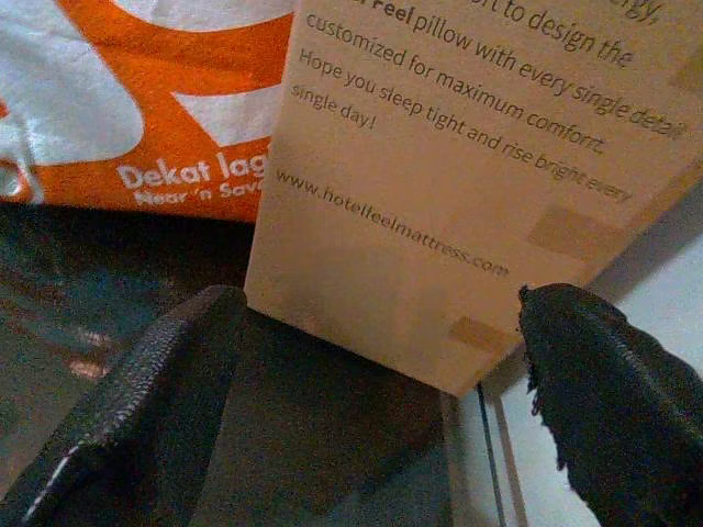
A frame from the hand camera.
Prompt: Find the distance between the cardboard box at <439, 219> and the camera. Report lengths in metres.
Response: 0.236 m.

Prompt: Give me the depth of the surface at <246, 133>. Report lengths in metres.
Response: 0.285 m.

Prompt: Guess how far the surface at <37, 340> is from the lens. Report lengths in metres.
Response: 0.273 m.

Prompt: How far from the cardboard box at <439, 219> is the surface at <183, 110> (metres)?
Response: 0.168 m.

Prompt: Distance, the surface at <37, 340> to the surface at <475, 152> (metres)?
Response: 0.278 m.

Prompt: whether the surface at <183, 110> is farther from the viewer than the surface at <452, 121>
(yes/no)
Response: Yes.

Prompt: distance from camera to the surface at <337, 270> (metres)?
Response: 0.284 m.

